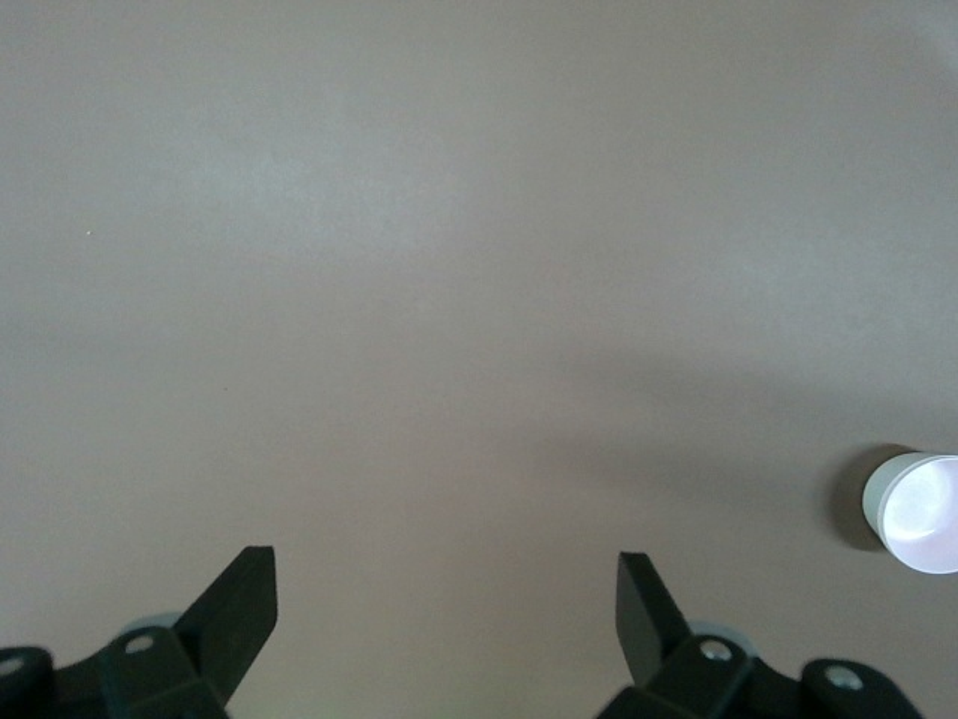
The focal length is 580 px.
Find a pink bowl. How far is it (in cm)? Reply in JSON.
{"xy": [916, 514], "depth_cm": 58.2}
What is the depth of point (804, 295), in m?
0.58
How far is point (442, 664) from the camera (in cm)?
64.5
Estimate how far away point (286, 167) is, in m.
0.57
